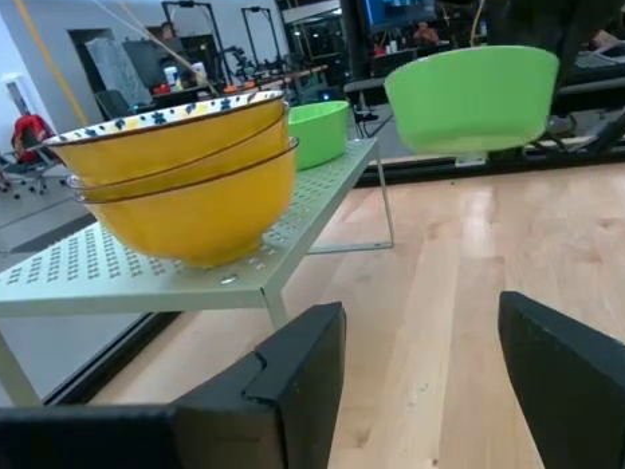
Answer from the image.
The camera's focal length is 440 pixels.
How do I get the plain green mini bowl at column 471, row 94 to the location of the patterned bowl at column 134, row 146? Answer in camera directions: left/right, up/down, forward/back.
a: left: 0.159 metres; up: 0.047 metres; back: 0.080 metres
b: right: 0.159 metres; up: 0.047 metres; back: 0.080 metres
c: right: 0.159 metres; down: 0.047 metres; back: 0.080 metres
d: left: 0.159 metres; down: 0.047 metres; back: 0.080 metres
d: left: 0.159 metres; down: 0.047 metres; back: 0.080 metres
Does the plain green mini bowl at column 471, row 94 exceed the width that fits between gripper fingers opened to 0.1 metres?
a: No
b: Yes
a: No
